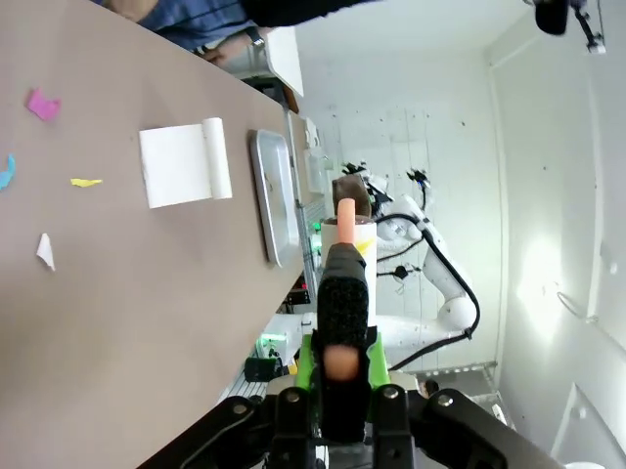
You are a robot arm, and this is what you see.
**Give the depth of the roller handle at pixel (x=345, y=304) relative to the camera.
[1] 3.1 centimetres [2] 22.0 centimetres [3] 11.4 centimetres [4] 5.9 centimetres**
3

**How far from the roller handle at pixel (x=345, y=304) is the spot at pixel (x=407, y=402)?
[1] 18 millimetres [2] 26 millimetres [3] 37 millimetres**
3

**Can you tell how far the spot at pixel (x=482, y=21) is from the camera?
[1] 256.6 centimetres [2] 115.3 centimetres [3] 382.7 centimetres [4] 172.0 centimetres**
1

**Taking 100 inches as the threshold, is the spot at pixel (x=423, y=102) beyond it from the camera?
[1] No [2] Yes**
2

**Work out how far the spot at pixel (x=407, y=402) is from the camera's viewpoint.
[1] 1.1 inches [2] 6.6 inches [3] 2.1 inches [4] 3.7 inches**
4

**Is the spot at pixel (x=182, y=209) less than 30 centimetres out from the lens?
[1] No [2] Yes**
1

